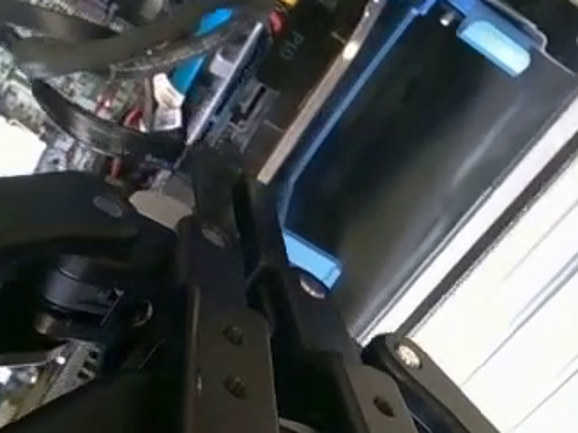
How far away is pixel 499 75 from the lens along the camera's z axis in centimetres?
21.8

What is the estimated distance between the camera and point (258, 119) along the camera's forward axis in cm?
18.3

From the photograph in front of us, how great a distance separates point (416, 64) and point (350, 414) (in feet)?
0.775

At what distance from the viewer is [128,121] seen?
1.040 ft

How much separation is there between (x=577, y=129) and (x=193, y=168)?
0.085 meters

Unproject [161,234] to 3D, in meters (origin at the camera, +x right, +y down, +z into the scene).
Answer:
(-0.021, 0.003, 0.116)

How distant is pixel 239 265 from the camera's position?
11.2cm

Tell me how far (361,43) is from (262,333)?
4.16 inches

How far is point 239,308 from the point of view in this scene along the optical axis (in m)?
0.100

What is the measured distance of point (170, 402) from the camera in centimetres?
8.0

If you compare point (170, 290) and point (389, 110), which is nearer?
point (170, 290)

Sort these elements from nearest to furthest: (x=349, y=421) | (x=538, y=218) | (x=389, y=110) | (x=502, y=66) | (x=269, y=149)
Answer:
(x=349, y=421)
(x=502, y=66)
(x=269, y=149)
(x=389, y=110)
(x=538, y=218)

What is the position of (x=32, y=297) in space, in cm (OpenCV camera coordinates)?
(-3.9, 1.2, 10.2)

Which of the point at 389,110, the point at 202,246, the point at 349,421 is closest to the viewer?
the point at 349,421

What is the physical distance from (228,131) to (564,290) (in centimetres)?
23.8

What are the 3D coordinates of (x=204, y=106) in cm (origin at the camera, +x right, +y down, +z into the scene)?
(-2.3, -3.0, 19.0)

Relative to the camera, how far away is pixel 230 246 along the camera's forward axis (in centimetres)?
11.7

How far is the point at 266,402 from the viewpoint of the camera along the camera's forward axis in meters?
0.084

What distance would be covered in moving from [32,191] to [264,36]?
9.2cm

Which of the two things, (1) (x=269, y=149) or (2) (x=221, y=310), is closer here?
(2) (x=221, y=310)

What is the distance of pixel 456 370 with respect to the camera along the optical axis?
387 millimetres

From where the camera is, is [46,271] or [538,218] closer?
[46,271]
